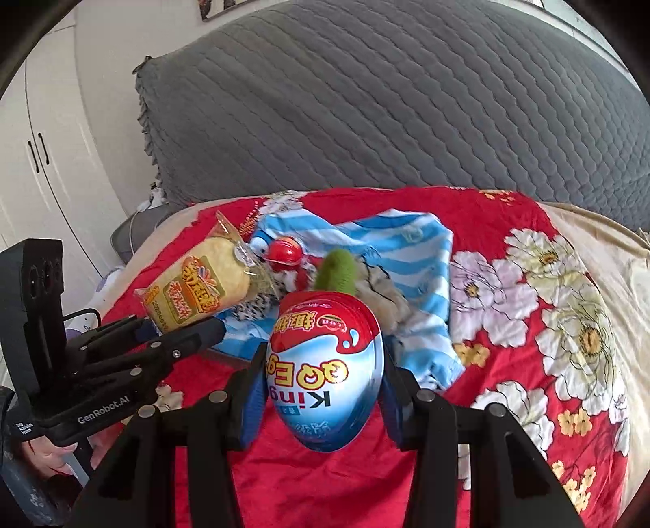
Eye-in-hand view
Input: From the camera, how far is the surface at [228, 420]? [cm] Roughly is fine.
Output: 7 cm.
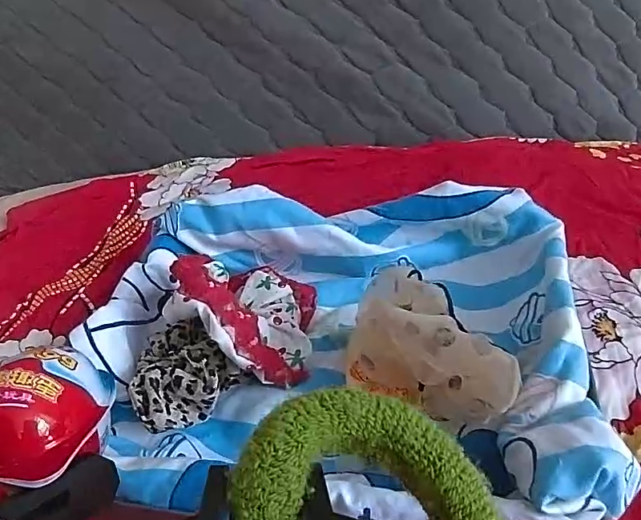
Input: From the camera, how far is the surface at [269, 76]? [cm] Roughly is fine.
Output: 58 cm.
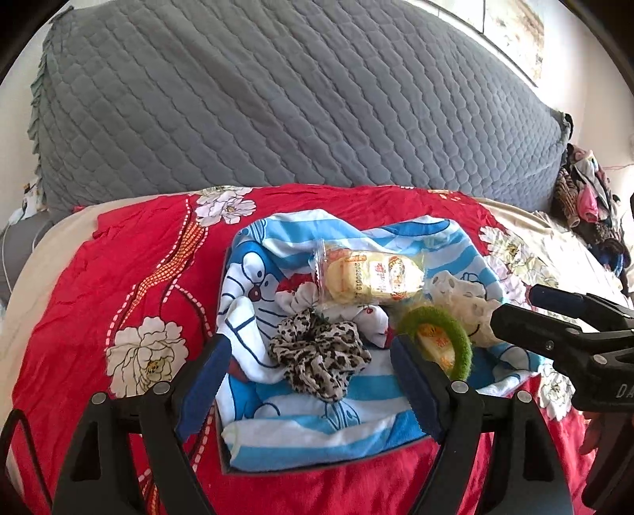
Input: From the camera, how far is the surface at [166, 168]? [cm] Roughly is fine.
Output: 40 cm.
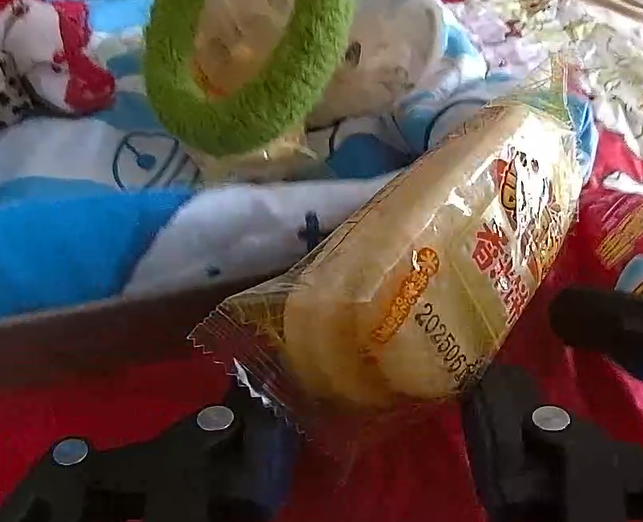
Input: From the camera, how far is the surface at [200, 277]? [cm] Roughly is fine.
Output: 11 cm.
